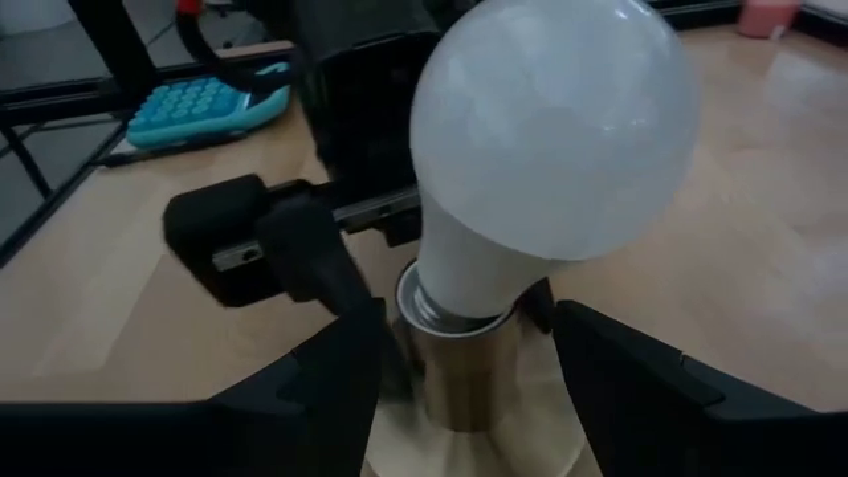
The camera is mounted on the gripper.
How much farther forward along the gripper's pointing direction is the teal calculator @ (195, 110) than the fingertips (millimetres)?
roughly 321 mm
Shift needed to aim at the teal calculator @ (195, 110), excluding any forward motion (millimetres)?
left: 229 mm; up: 29 mm
How far in front of the tool tip does the metal socket cylinder @ (464, 346) sit along the gripper's axis, ignoring sideways offset (millimetres)?
roughly 24 mm
how much distance between gripper fingers and the bulb @ (551, 134)
(Unit: millimetres)
roughly 52 mm
